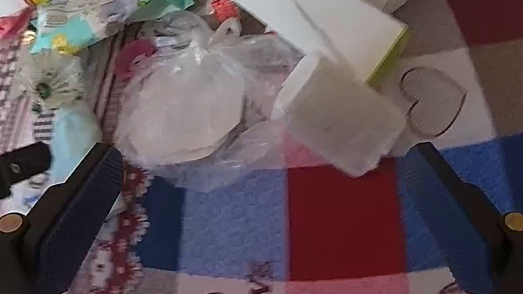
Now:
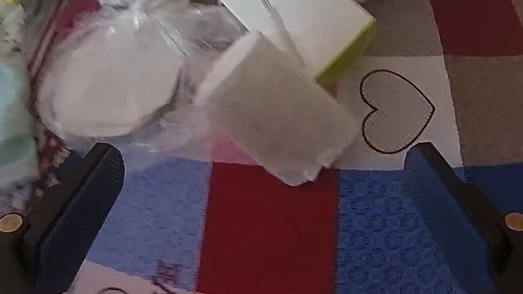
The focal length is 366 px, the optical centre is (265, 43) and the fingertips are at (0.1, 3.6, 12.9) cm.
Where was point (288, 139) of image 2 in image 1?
[352, 137]
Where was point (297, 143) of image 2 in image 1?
[360, 139]
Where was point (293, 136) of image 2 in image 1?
[356, 134]
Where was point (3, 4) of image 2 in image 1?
[60, 57]
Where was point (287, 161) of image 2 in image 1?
[353, 155]
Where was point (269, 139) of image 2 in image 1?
[337, 140]
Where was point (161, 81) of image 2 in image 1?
[231, 106]
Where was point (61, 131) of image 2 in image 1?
[147, 164]
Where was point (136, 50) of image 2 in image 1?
[203, 82]
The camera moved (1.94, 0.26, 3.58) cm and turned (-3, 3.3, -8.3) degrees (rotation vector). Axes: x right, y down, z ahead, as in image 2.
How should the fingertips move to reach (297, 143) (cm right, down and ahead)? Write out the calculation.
Same point in image 1: (360, 139)
Lens distortion: too large to triangulate
Depth by eye ≈ 17.0 cm
Right of the camera ≈ 1.5 cm
Down from the camera ≈ 4.8 cm
Offset = (right, down, depth) - fingertips = (1.5, 4.8, 17.0) - (0.1, 3.6, 12.9) = (1.4, 1.2, 4.1) cm
Between the fingers? no
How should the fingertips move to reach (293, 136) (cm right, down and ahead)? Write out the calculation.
Same point in image 1: (356, 134)
Lens distortion: too large to triangulate
Depth by eye ≈ 16.8 cm
Right of the camera = (x - centre x) × depth / focal length = (293 - 265) × 16.8 / 366 = 1.3 cm
Down from the camera = (y - centre y) × depth / focal length = (136 - 43) × 16.8 / 366 = 4.3 cm
Offset = (right, down, depth) - fingertips = (1.3, 4.3, 16.8) - (0.1, 3.6, 12.9) = (1.2, 0.7, 3.9) cm
Between the fingers? no
